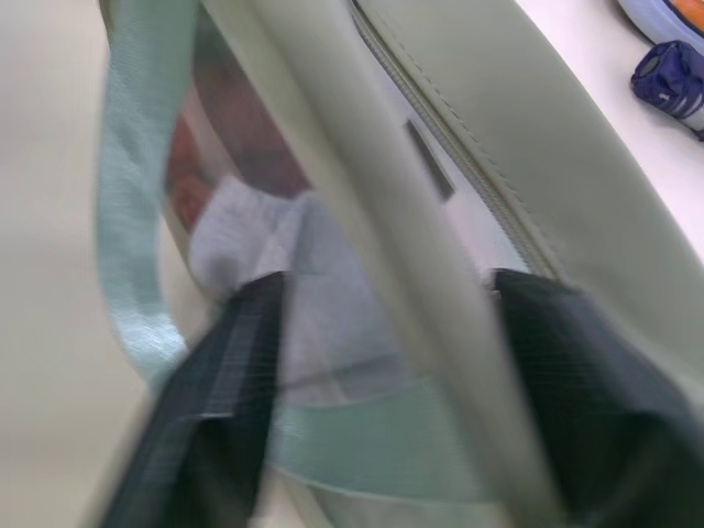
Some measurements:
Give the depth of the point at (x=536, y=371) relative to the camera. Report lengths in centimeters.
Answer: 6.9 cm
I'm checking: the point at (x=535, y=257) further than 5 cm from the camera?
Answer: Yes
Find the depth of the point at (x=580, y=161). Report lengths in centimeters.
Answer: 9.3 cm
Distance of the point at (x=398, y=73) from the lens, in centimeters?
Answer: 9.5 cm
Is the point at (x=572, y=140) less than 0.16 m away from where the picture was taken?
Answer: Yes
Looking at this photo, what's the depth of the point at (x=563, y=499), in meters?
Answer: 0.064 m
